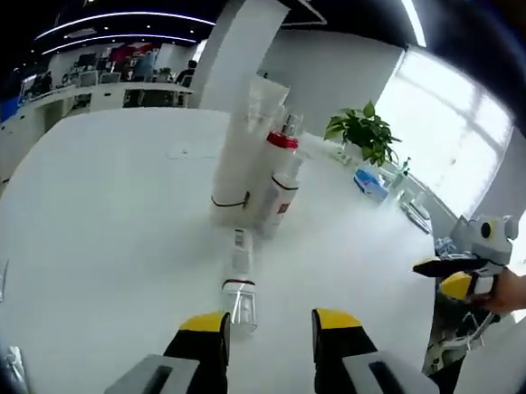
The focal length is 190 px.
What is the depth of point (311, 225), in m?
0.329
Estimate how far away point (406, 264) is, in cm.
36.4
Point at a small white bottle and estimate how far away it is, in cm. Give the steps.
Pixel: (284, 186)
Edges: (268, 189), (291, 201)
Apparent span = √((291 - 268)² + (201 - 189)²) = 26 px
Real span ≈ 3.0 cm
Distance from the camera = focal length × real span / apparent span = 190 × 3.0 / 26 = 21.9 cm
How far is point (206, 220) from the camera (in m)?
0.244
